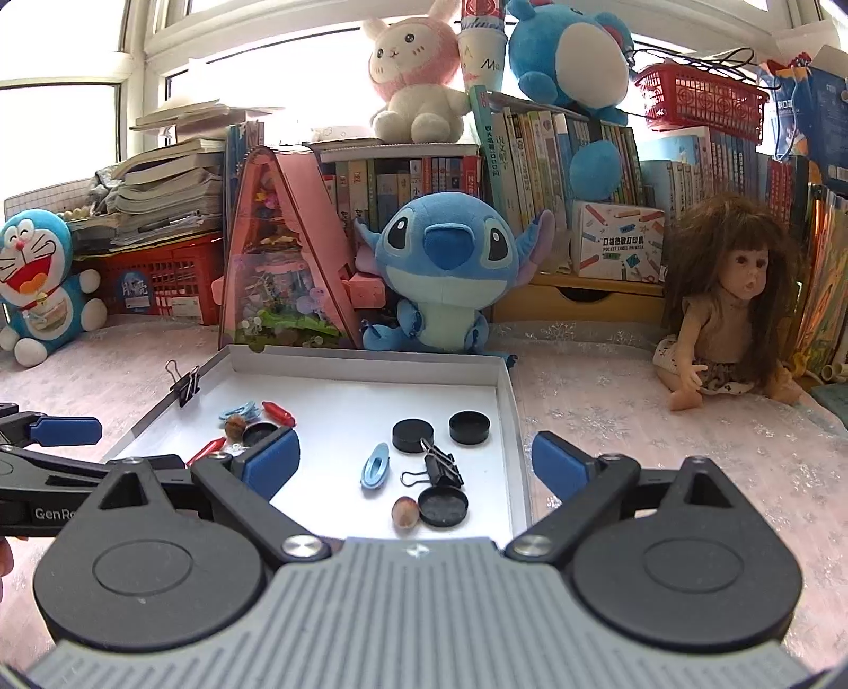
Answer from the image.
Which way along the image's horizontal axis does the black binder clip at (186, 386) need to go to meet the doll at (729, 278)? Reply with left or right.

Right.

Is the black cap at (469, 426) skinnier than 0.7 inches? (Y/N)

N.

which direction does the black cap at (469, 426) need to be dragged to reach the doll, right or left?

Right.

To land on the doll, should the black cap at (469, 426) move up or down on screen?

Up.

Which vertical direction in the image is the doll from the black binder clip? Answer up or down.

Up.

